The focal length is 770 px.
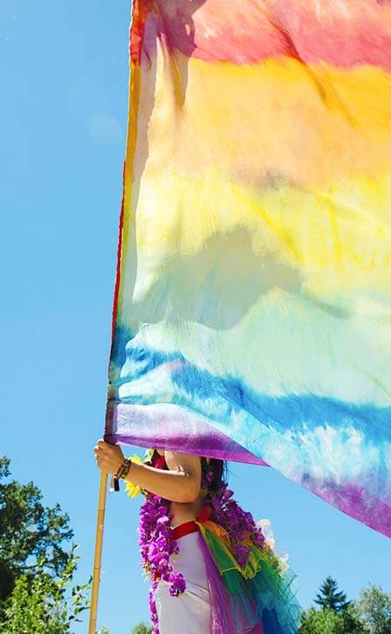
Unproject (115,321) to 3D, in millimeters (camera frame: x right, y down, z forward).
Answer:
(-299, 18, 2900)

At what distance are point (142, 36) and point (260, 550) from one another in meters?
2.20

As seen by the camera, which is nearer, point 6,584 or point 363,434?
point 363,434

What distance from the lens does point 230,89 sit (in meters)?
2.79

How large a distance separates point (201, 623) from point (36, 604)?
168 inches

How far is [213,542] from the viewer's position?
294 centimetres

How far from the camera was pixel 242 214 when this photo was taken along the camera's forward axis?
2.56 meters

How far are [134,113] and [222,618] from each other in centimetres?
197

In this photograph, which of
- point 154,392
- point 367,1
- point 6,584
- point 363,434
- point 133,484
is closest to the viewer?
point 363,434

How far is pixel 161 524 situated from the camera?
115 inches

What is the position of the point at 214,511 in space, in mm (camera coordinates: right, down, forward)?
(74, 777, 3076)

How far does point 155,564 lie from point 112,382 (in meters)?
0.69

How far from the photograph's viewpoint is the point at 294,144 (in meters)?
2.43

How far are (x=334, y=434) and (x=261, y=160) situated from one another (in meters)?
1.03

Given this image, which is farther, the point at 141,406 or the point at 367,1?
the point at 141,406

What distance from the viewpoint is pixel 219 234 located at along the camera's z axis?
8.67ft

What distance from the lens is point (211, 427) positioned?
2486mm

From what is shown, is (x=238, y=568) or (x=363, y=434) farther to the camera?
(x=238, y=568)

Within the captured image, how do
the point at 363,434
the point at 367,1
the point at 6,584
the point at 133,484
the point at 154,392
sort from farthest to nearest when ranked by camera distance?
the point at 6,584, the point at 133,484, the point at 154,392, the point at 367,1, the point at 363,434

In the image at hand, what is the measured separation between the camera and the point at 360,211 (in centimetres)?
217

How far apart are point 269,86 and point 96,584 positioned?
179 centimetres

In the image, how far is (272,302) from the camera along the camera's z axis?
90.7 inches

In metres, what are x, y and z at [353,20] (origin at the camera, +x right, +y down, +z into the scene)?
(0.46, -0.87, 2.25)
